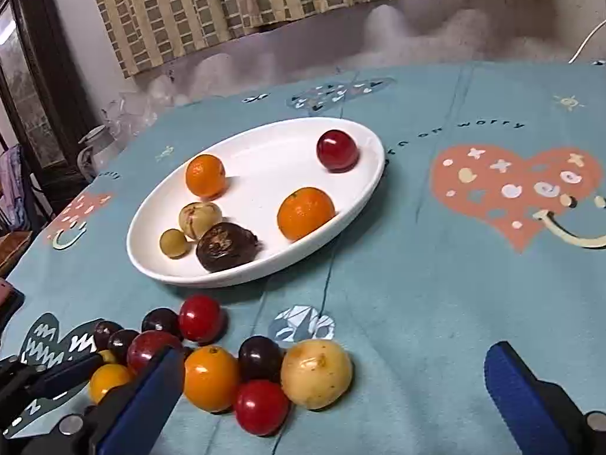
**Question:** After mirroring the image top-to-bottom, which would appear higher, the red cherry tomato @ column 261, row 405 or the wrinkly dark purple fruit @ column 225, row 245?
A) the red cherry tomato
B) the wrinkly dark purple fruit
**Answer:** A

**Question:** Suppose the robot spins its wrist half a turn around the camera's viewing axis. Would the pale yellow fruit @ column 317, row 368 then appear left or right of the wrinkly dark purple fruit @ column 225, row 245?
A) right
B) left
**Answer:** B

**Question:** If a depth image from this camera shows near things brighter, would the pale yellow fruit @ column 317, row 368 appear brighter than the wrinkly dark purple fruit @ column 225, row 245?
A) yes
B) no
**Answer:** A

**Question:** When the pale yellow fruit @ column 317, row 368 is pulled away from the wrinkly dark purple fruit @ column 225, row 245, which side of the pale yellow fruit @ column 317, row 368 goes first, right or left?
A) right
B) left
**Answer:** A

